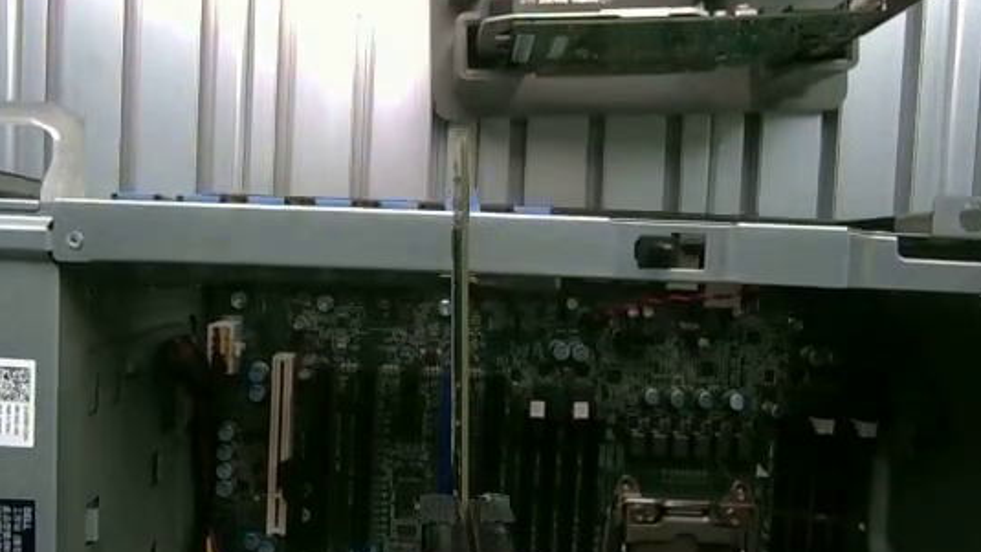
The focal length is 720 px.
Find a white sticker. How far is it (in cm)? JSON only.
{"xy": [13, 376], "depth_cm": 20.7}
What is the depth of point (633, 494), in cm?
35.2
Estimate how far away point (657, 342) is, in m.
0.349
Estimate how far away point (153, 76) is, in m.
0.363
